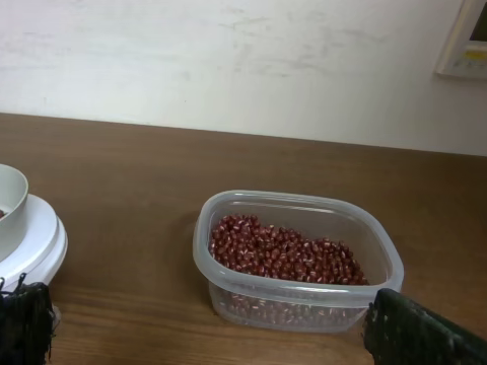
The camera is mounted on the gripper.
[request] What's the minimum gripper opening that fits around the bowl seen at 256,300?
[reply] 15.7 centimetres
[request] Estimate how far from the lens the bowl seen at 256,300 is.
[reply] 24.7 centimetres
